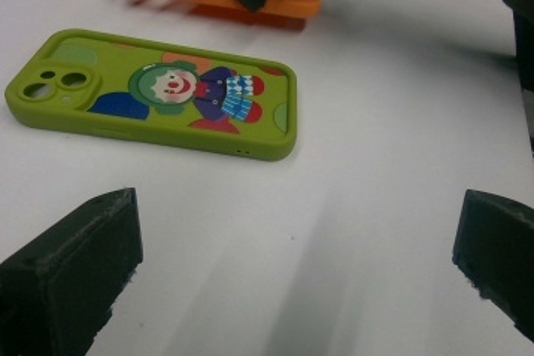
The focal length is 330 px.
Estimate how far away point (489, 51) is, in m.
0.30
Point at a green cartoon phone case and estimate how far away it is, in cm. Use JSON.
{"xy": [105, 85], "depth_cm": 17.7}
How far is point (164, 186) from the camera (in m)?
0.16
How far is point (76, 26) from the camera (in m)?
0.22
